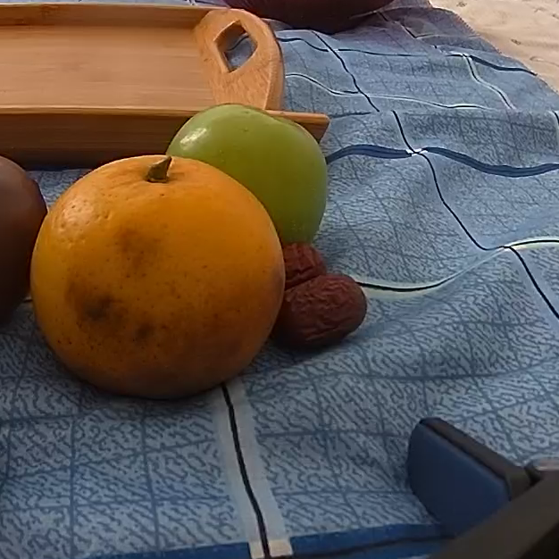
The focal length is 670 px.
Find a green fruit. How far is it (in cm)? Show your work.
Position in the image: (259, 147)
Edges: (201, 112), (323, 209)
Size in the image = sqrt((323 - 201)**2 + (209 - 112)**2) = 156 px
Real size ~ 5.2 cm
Depth = focal length * real size / size in the image = 670 * 5.2 / 156 = 22.3 cm
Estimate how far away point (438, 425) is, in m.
0.127
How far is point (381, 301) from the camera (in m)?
0.203
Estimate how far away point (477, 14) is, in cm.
69.2
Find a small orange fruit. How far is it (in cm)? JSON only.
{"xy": [154, 277], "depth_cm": 14.5}
